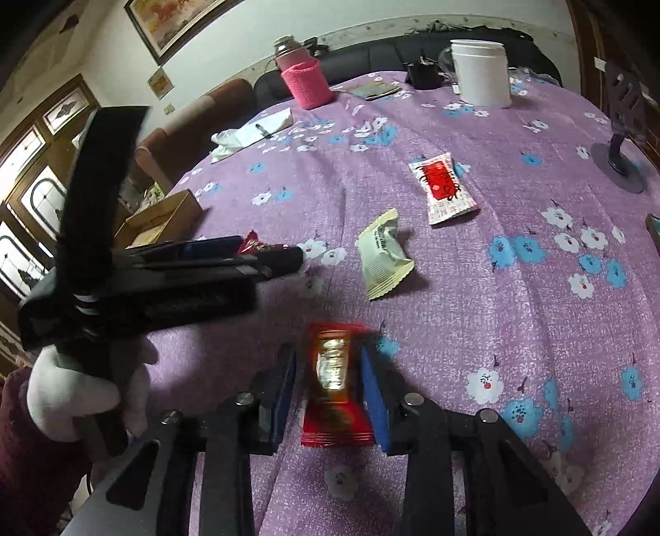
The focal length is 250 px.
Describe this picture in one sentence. A hand-held gripper reaches for a small wrapped packet on a table covered with a purple floral cloth, with other household items scattered around.
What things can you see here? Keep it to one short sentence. I can see a gripper, a gloved hand, small wrapped packets, a white tub, a pink container, an open box, a folded cloth and a framed picture.
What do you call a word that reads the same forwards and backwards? A palindrome
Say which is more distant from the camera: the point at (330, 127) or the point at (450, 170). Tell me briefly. The point at (330, 127), I'd say.
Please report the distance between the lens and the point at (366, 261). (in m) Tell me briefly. Close to 0.146 metres.
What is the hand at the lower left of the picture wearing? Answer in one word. Glove
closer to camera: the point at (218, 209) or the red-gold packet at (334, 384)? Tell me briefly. Looks like the red-gold packet at (334, 384).
